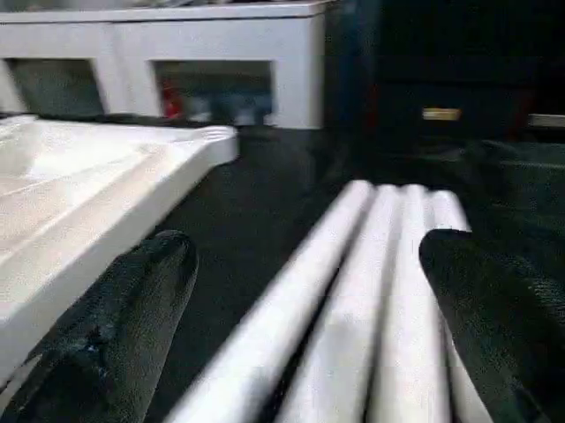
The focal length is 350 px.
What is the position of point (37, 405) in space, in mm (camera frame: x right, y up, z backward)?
(-35, -28, -50)

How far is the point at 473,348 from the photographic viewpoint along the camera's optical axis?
0.08m

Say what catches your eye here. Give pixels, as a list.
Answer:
- legs (371, 292)

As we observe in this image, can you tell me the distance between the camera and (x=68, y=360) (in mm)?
54

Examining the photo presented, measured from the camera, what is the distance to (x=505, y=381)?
0.243ft

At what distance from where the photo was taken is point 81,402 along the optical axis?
0.178 feet

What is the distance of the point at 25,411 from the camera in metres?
0.05

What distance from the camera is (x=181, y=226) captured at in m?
0.34

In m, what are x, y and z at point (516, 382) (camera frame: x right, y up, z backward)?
(0.048, -0.035, -0.071)

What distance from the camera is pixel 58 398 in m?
0.05

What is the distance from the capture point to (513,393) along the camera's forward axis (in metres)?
0.07
